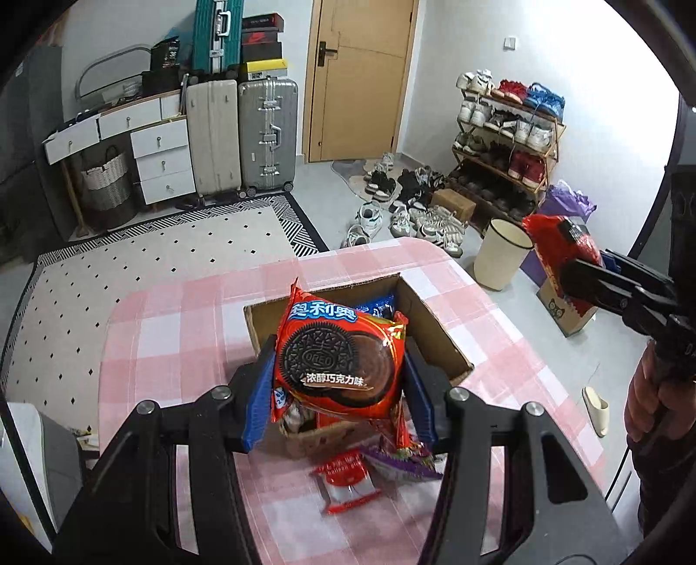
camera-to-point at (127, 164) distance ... 1214 mm
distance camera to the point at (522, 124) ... 1097 mm
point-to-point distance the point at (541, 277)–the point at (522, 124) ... 909 mm
